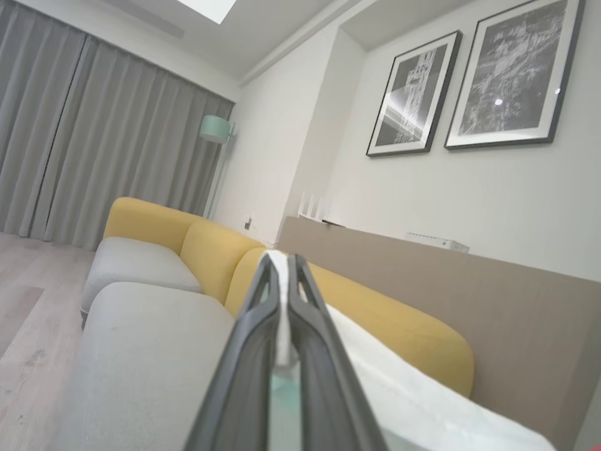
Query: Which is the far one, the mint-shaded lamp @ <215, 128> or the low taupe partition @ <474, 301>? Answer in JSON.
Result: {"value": "mint-shaded lamp"}
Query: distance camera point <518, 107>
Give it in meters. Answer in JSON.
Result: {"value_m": 1.21}
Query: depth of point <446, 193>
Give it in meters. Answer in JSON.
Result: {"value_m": 1.38}
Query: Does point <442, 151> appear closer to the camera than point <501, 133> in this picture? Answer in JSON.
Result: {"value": false}
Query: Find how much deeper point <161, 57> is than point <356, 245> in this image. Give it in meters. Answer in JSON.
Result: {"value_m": 1.70}
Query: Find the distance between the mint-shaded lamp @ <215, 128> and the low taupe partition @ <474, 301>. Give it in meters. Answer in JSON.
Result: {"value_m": 2.74}
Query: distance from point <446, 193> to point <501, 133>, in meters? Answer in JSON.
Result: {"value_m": 0.30}
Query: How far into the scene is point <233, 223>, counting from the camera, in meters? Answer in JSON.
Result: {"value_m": 2.61}
